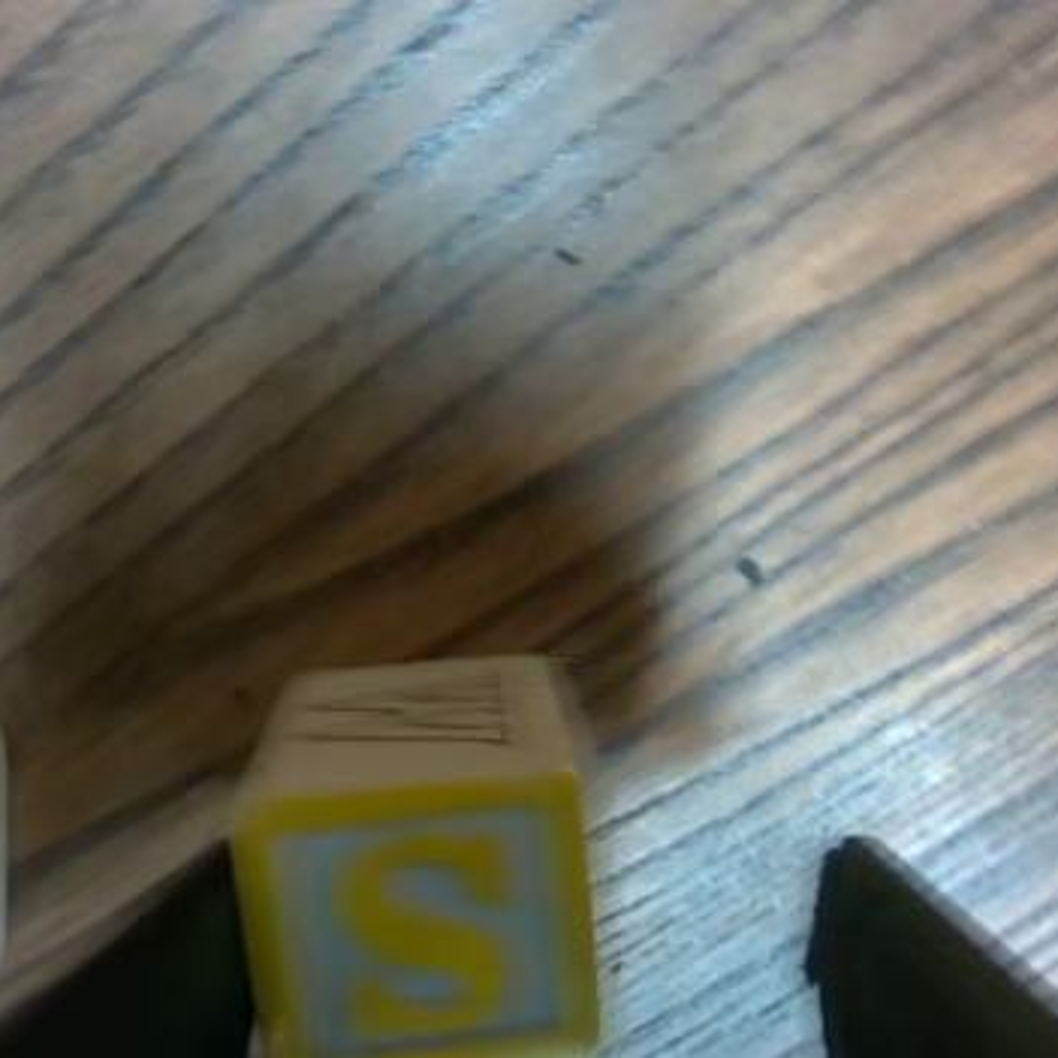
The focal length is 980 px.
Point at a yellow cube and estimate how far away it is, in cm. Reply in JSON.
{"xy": [414, 878], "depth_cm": 7.7}
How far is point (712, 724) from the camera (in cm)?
11.4
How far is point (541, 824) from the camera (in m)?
0.077
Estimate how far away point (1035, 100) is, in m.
0.103
